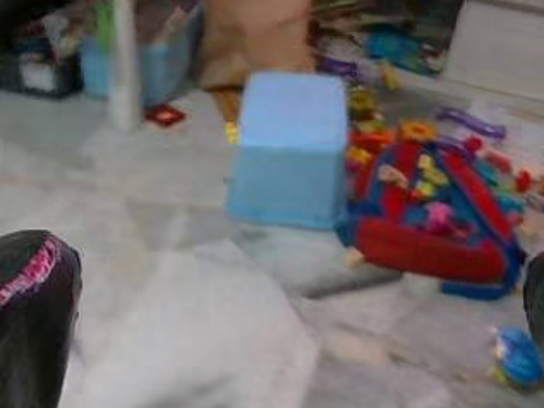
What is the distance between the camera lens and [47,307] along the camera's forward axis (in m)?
0.085

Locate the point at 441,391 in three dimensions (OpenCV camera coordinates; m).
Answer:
(0.257, 0.286, 1.058)

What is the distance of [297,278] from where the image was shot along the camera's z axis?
1221mm

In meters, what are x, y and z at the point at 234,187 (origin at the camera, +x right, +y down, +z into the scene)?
(-0.072, -0.030, 1.302)

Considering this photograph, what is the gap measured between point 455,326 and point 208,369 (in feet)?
1.389

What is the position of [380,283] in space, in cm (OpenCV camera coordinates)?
(19.0, 14.1, 123.3)

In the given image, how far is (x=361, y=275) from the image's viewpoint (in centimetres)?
124.4

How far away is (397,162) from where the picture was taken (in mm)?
1469

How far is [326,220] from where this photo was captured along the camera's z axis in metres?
1.319

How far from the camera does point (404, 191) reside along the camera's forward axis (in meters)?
1.407

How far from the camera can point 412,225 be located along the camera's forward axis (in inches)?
51.39

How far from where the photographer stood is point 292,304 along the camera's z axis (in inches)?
46.17

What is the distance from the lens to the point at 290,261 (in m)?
1.255
